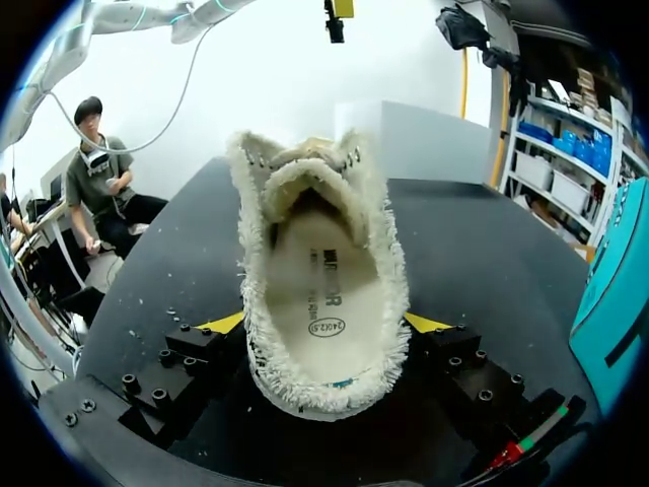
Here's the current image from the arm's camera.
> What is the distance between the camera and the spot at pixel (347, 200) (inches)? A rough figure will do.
5 inches.
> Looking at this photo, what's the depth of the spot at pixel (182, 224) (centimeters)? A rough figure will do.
22 centimeters.
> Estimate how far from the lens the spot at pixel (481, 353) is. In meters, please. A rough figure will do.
0.06 meters.
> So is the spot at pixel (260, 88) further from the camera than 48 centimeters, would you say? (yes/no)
Yes.
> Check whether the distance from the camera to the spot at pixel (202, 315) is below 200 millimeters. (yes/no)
Yes.
